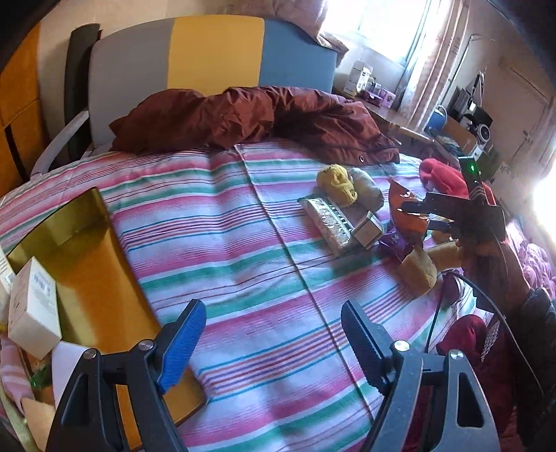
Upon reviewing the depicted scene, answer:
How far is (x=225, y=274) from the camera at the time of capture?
0.730 feet

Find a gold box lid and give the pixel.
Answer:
[80,250]

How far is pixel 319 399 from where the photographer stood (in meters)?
0.157

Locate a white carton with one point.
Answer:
[33, 306]

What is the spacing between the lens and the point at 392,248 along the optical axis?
266 millimetres

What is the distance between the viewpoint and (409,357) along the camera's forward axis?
6.0 centimetres

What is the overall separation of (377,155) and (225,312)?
47.5 centimetres

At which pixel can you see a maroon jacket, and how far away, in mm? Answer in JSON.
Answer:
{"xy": [250, 114], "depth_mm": 323}

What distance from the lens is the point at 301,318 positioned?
0.669ft

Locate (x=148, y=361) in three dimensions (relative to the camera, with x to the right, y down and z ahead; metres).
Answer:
(-0.048, 0.045, 0.063)

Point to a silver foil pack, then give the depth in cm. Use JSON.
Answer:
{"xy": [328, 220], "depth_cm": 27.6}

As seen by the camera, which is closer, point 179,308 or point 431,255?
point 179,308

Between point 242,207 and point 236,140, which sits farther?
point 236,140

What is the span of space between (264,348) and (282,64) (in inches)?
38.66

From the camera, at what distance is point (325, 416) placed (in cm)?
14.6

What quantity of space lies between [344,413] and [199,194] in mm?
318

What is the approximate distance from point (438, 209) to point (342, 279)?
16.1 cm

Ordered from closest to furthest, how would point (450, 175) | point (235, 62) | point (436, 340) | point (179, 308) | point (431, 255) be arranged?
point (179, 308) → point (436, 340) → point (431, 255) → point (450, 175) → point (235, 62)

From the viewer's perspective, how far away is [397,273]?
0.268 m

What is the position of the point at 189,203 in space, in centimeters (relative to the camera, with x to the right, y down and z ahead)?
(-11.2, -5.2, 26.7)

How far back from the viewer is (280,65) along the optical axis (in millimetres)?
672

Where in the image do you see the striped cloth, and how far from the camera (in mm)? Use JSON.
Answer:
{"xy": [243, 243], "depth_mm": 248}

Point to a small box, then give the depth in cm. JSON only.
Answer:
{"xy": [370, 231], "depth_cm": 24.5}
